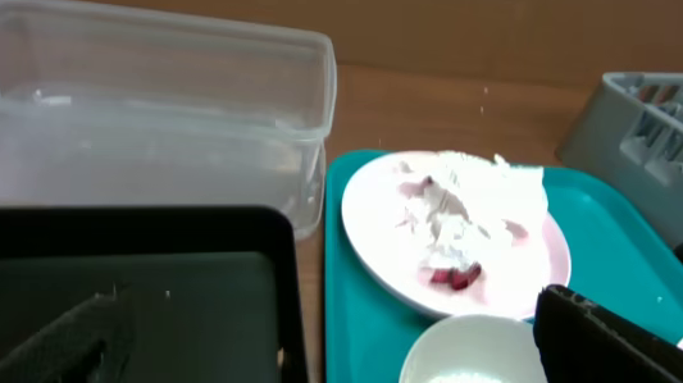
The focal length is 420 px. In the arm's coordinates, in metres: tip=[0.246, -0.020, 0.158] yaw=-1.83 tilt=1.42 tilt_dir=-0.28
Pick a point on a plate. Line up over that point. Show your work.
Plate: at (529, 274)
Where the gripper would land: below the picture
Gap right in the picture ≈ 0.177 m
Gap up in the picture ≈ 0.153 m
Picture right, in the arm's axes = (cos(yaw), sin(yaw)) = (cos(-1.83), sin(-1.83)) = (-0.256, -0.967)
Picture up, in the arm's axes = (-sin(yaw), cos(yaw)) = (0.967, -0.256)
Move = gap right × picture right + gap up × picture up = 0.177 × (-0.256, -0.967) + 0.153 × (0.967, -0.256) = (0.103, -0.210) m
Goal = tip + move = (0.246, -0.020) + (0.103, -0.210) = (0.349, -0.230) m
Distance to move = √(0.103² + (-0.210)²) = 0.234 m
Already lined up (within 0.02 m)? 0.234 ≥ 0.02, so no
